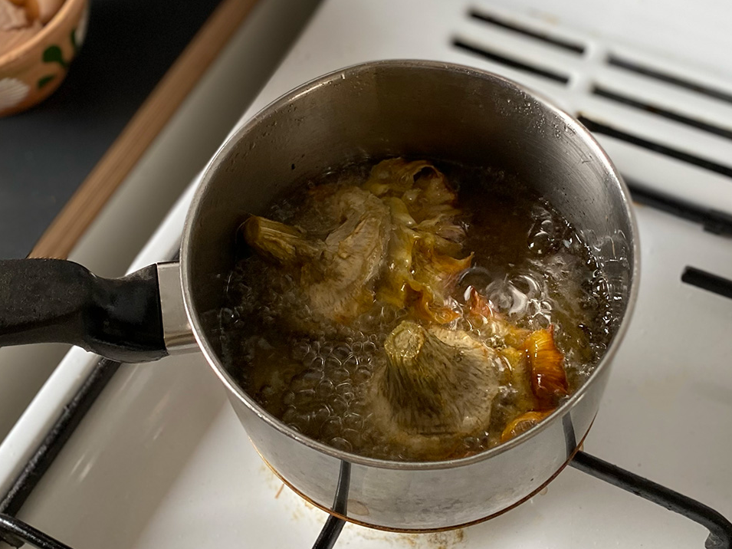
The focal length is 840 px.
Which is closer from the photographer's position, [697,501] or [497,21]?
[697,501]

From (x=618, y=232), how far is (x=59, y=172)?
38 centimetres

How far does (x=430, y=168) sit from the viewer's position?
1.63 feet

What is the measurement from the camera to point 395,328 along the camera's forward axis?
42 cm

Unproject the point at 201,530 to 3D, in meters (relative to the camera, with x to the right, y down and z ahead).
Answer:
(-0.09, 0.14, 0.47)

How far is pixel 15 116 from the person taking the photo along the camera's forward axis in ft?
2.00

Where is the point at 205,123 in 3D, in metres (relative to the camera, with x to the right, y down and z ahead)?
(-0.13, -0.12, 0.68)

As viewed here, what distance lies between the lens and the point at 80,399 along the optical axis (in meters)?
0.48

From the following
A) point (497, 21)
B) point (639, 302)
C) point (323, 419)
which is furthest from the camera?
point (497, 21)

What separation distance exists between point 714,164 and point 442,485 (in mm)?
320

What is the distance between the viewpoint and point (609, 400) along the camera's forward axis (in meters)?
0.49

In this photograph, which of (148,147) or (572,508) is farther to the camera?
(148,147)

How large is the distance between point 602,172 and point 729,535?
196 millimetres

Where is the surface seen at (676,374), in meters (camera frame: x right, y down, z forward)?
(0.19, 0.06, 0.50)

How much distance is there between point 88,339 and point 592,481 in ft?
0.92

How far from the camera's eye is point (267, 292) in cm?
46

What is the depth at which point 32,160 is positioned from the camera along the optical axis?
59 centimetres

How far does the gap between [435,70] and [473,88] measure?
0.02 metres

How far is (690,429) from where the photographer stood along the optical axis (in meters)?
0.48

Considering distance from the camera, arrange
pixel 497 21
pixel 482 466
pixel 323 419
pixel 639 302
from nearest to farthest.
pixel 482 466 < pixel 323 419 < pixel 639 302 < pixel 497 21

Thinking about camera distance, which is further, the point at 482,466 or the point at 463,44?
the point at 463,44

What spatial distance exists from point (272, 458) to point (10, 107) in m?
0.35

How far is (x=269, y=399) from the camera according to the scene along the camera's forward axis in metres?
0.43
